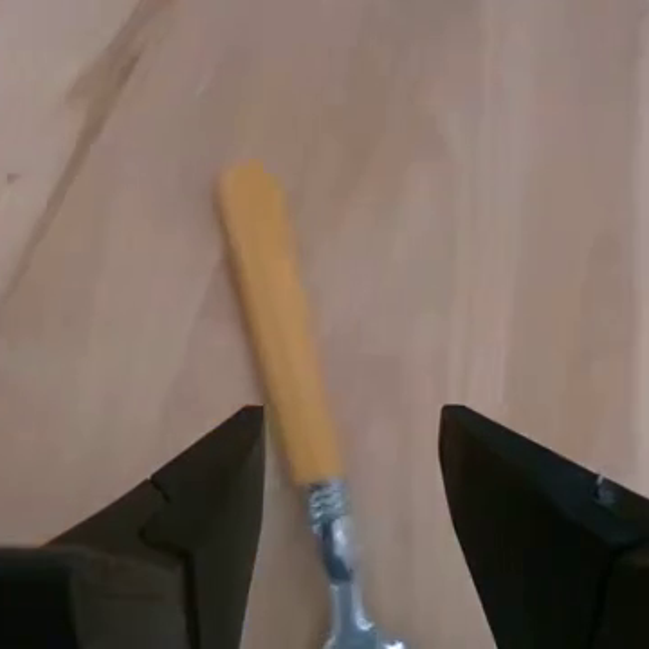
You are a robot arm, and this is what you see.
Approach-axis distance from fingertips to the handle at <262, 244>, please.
6.7 cm

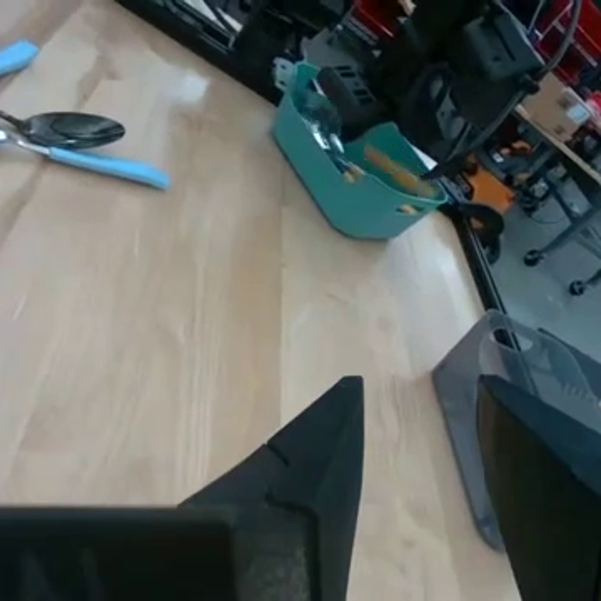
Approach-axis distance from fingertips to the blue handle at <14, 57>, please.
34.1 cm

